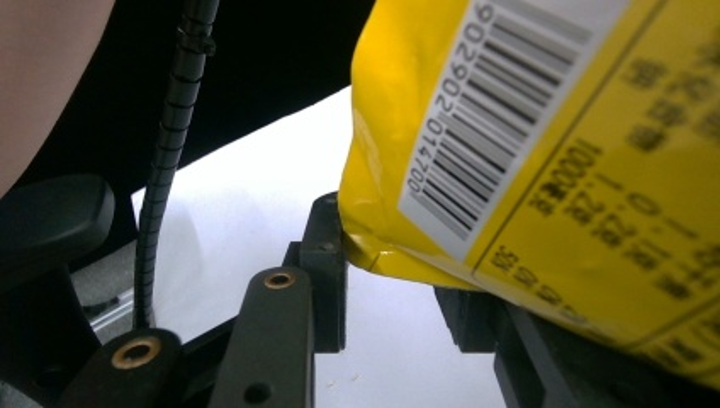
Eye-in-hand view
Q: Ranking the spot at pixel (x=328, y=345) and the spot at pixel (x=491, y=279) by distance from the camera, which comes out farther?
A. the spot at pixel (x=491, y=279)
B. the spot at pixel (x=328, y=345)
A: B
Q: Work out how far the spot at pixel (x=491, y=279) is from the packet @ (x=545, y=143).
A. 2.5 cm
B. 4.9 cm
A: A
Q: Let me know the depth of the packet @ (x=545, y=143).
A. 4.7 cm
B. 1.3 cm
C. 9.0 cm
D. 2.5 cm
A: A
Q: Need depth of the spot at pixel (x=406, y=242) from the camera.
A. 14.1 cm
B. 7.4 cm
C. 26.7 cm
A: B
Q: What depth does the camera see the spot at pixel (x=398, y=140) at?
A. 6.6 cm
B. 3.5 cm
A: A
